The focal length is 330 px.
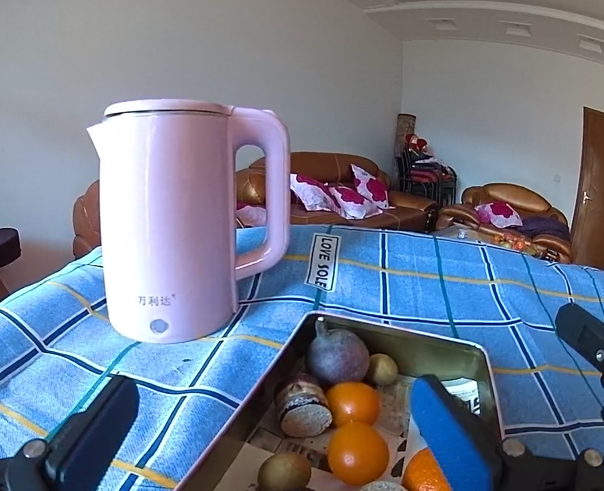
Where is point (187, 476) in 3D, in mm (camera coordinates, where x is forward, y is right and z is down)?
(107, -46, 95)

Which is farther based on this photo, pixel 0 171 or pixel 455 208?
pixel 455 208

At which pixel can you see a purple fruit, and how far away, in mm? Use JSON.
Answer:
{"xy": [336, 355], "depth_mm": 218}

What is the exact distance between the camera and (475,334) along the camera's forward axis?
12.46 inches

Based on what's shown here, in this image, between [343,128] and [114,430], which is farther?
[343,128]

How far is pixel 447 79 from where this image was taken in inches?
150.38

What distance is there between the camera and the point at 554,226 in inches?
109.25

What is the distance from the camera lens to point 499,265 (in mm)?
413

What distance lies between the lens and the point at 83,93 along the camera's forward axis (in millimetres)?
1572

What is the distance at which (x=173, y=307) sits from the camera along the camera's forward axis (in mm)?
268

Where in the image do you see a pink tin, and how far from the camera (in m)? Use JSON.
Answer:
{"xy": [395, 334], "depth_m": 0.246}

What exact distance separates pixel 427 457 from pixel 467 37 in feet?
16.161

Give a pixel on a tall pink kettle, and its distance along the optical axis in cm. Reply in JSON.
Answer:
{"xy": [169, 222], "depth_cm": 25.8}

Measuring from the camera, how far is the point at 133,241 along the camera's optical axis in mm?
254

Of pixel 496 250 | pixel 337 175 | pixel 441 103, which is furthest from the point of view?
pixel 441 103

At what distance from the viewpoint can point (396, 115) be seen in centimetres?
427.4

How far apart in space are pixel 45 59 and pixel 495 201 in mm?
4261

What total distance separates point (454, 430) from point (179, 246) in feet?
0.806

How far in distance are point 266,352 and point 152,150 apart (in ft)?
0.635

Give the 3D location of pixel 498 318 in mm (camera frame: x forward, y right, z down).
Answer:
(336, 236, 79)
